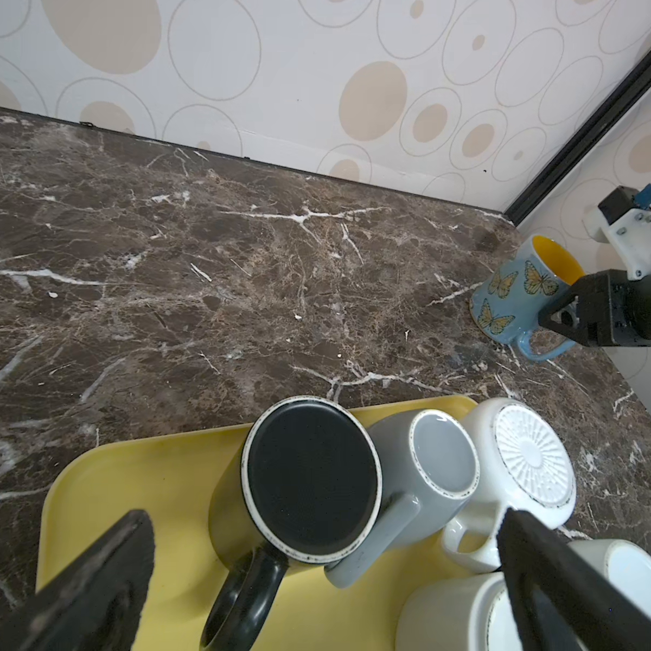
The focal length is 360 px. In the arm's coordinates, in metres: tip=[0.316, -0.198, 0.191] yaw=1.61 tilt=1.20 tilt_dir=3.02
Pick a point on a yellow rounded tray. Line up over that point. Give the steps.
Yellow rounded tray: at (150, 479)
Spot straight below the gripper: (235, 589)
Error right in the picture: about -0.052 m
Error up in the picture: about 0.062 m
Picture right, in the arm's axes = (cos(yaw), sin(yaw)) = (cos(1.61), sin(1.61)) = (-0.039, 0.999)
Picture up, in the arm's axes = (-sin(yaw), cos(yaw)) = (-0.999, -0.039)
Move = error right * picture right + error up * picture up = -0.052 * (-0.039, 0.999) + 0.062 * (-0.999, -0.039) = (-0.060, -0.054) m
Target = tip + move = (0.316, -0.198) + (-0.060, -0.054) = (0.256, -0.252) m
Distance to move = sqrt((-0.060)^2 + (-0.054)^2) = 0.081 m
Already lined up (within 0.02 m)? 0.081 >= 0.02, so no
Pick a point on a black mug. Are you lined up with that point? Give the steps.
Black mug: at (310, 479)
Spot straight below the gripper: (235, 589)
Error right in the picture: about 0.027 m
Error up in the picture: about 0.043 m
Picture right, in the arm's axes = (cos(yaw), sin(yaw)) = (cos(1.61), sin(1.61)) = (-0.039, 0.999)
Picture up, in the arm's axes = (-sin(yaw), cos(yaw)) = (-0.999, -0.039)
Move = error right * picture right + error up * picture up = 0.027 * (-0.039, 0.999) + 0.043 * (-0.999, -0.039) = (-0.044, 0.025) m
Target = tip + move = (0.316, -0.198) + (-0.044, 0.025) = (0.272, -0.173) m
Distance to move = sqrt((-0.044)^2 + 0.025^2) = 0.051 m
Lined up (within 0.02 m)? 0.051 >= 0.02, so no
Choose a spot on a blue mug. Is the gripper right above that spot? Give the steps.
Blue mug: at (511, 293)
Spot straight below the gripper: (235, 589)
Error right in the picture: about 0.291 m
Error up in the picture: about 0.291 m
Picture right, in the arm's axes = (cos(yaw), sin(yaw)) = (cos(1.61), sin(1.61)) = (-0.039, 0.999)
Picture up, in the arm's axes = (-sin(yaw), cos(yaw)) = (-0.999, -0.039)
Move = error right * picture right + error up * picture up = 0.291 * (-0.039, 0.999) + 0.291 * (-0.999, -0.039) = (-0.302, 0.279) m
Target = tip + move = (0.316, -0.198) + (-0.302, 0.279) = (0.014, 0.081) m
Distance to move = sqrt((-0.302)^2 + 0.279^2) = 0.411 m
Lined up (within 0.02 m)? 0.411 >= 0.02, so no
